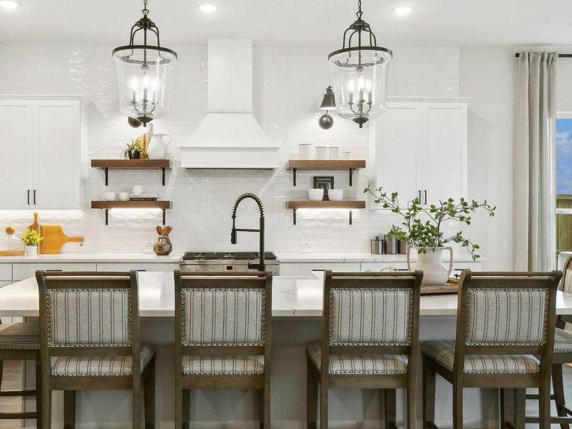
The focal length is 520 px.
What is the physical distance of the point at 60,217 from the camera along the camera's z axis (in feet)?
16.7

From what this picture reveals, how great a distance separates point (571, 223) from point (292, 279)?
12.3 feet

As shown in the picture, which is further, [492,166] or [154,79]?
[492,166]

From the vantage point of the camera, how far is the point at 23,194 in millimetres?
4758

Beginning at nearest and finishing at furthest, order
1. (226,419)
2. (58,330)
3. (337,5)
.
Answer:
1. (58,330)
2. (226,419)
3. (337,5)

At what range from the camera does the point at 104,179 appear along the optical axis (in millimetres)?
5128

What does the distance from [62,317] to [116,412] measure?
0.74m

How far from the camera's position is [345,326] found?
2.18m

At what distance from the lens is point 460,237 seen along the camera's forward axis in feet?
9.00

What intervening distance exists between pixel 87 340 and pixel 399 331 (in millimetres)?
1285

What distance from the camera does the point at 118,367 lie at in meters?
2.16

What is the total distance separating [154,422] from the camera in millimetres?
2488

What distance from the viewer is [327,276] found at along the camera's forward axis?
6.95 feet

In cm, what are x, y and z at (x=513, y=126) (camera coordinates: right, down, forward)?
(231, -89, 543)

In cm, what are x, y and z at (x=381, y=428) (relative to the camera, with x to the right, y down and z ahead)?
(48, 108, 268)

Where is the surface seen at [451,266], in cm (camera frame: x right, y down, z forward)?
(88, 28, 283)

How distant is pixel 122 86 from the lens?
241cm

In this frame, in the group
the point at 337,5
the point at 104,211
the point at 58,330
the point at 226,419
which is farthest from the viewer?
the point at 104,211

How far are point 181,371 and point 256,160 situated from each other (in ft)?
9.30

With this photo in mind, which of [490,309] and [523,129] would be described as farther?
[523,129]

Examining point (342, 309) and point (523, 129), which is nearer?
point (342, 309)

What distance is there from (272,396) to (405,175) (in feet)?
9.60

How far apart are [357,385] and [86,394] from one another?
1.34 metres
